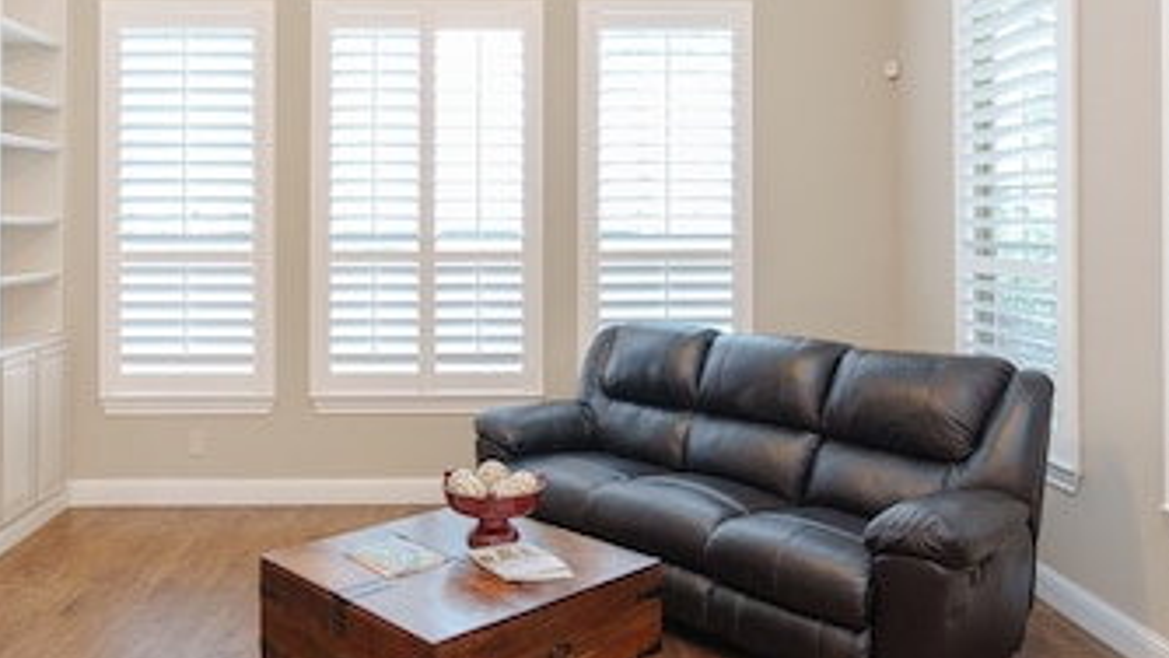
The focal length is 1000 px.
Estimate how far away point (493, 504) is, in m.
2.967
